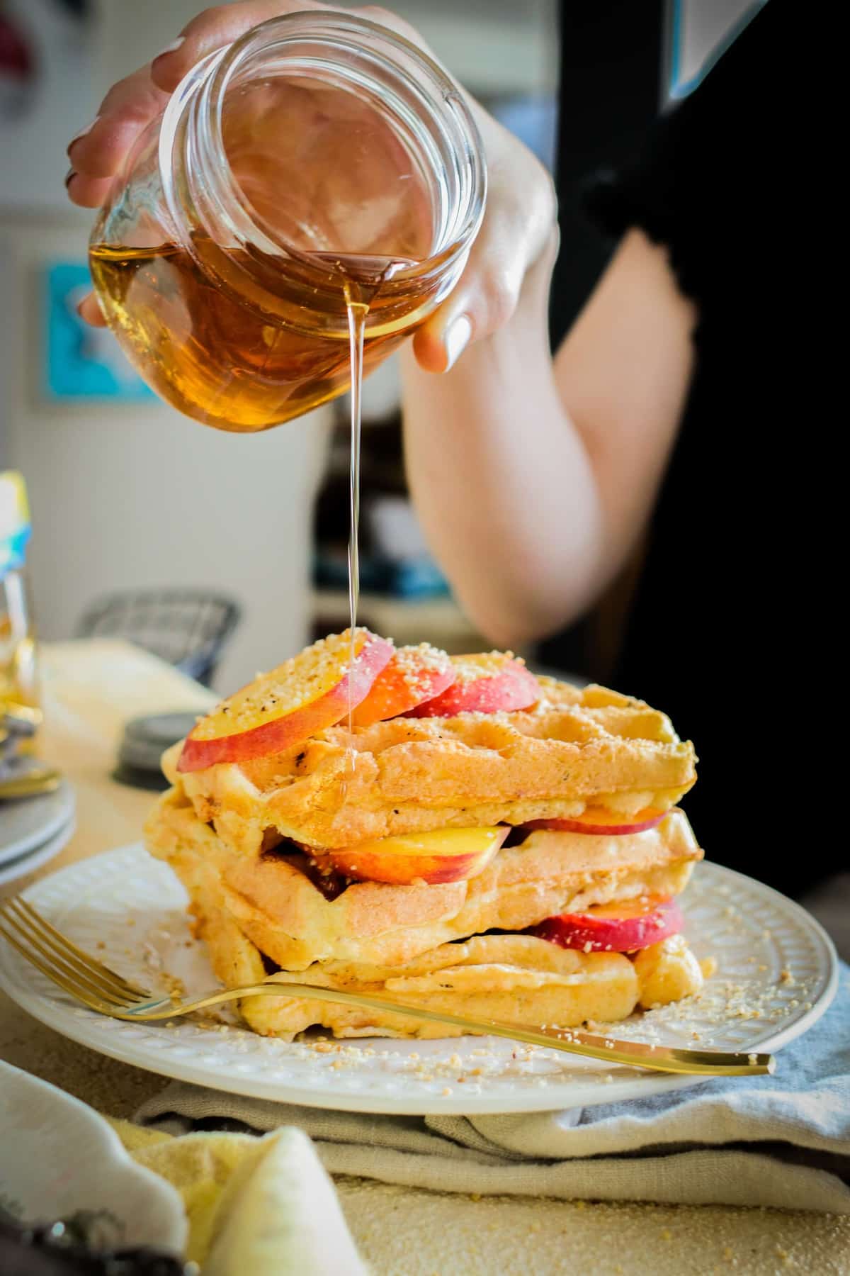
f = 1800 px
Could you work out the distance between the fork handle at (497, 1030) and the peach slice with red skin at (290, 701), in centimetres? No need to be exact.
11

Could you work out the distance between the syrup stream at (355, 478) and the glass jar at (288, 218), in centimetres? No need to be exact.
9

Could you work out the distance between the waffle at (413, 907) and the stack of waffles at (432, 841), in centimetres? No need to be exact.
2

